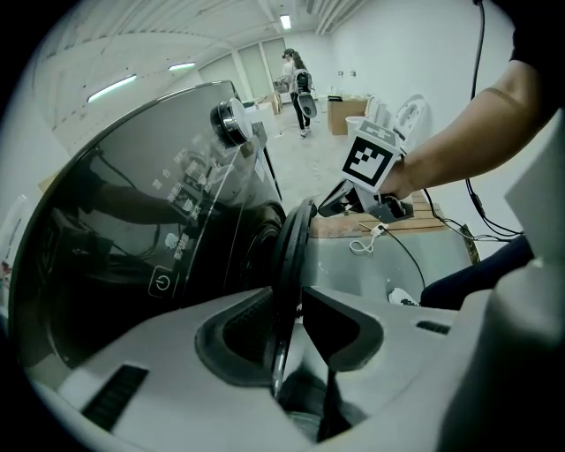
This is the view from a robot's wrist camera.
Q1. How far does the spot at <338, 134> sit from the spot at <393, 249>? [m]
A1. 2.360

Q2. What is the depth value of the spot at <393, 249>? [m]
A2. 0.721

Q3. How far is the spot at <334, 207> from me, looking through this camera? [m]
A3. 0.241

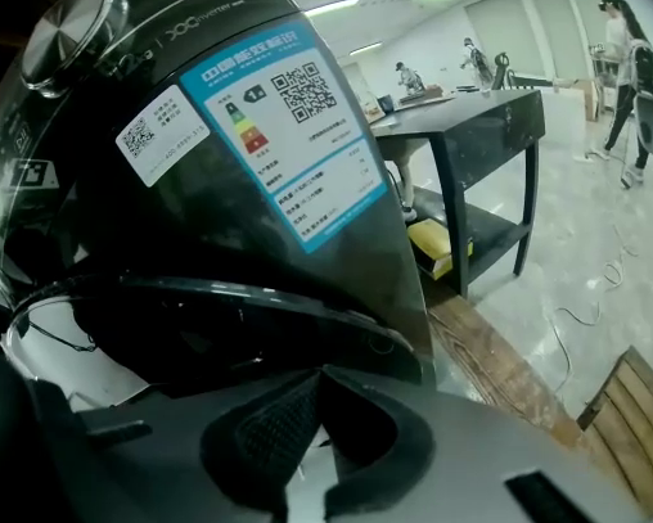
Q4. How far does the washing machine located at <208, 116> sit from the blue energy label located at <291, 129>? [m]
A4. 0.037

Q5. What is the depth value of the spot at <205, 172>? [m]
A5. 0.074

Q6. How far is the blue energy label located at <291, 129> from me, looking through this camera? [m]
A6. 0.080

